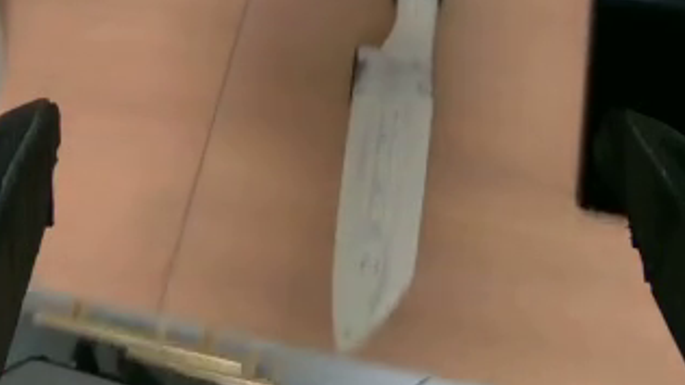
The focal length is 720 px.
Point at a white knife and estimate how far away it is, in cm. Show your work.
Position in the image: (394, 68)
Endpoints: (351, 111), (429, 120)
Apparent size = sqrt((429 - 351)^2 + (120 - 111)^2) = 79 px
Actual size ≈ 3.9 cm
Distance from the camera = focal length * actual size / apparent size = 720 * 3.9 / 79 = 35.5 cm
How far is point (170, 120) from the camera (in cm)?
37.6
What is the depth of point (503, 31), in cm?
38.1
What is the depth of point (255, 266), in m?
0.34
